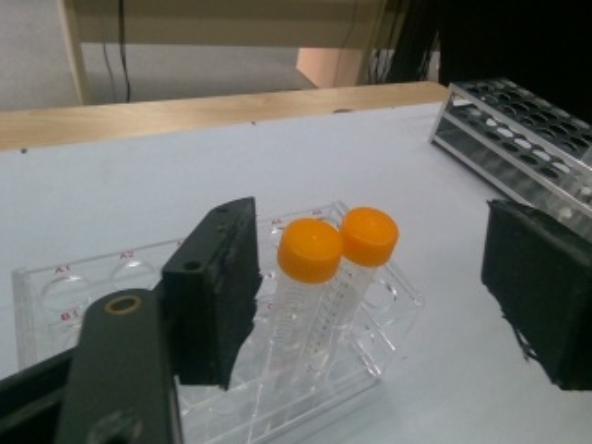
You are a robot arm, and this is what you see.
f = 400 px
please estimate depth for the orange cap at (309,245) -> 129 mm or so.
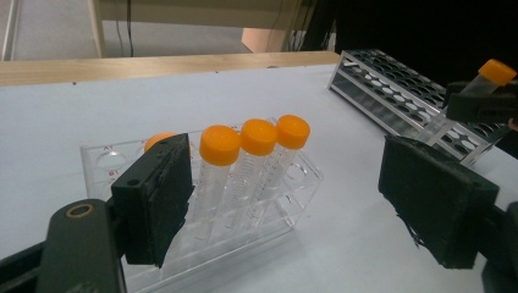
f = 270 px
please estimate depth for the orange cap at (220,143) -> 133 mm or so.
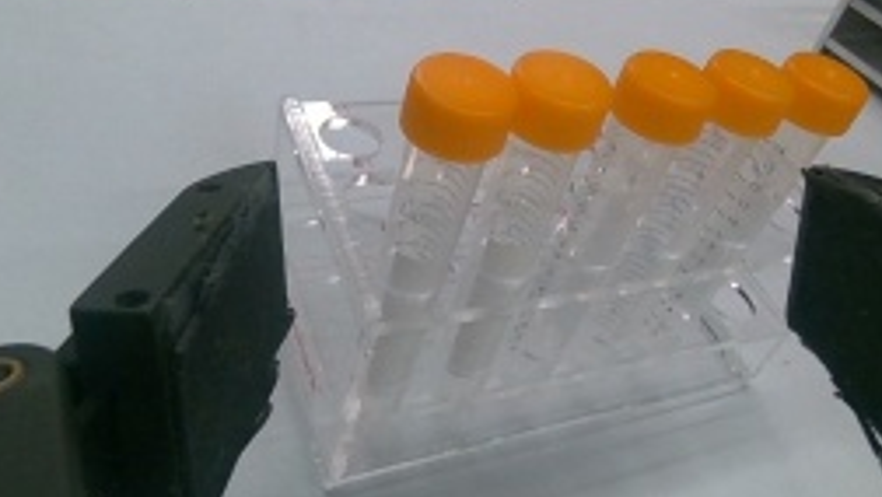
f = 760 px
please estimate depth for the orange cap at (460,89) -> 139 mm or so.
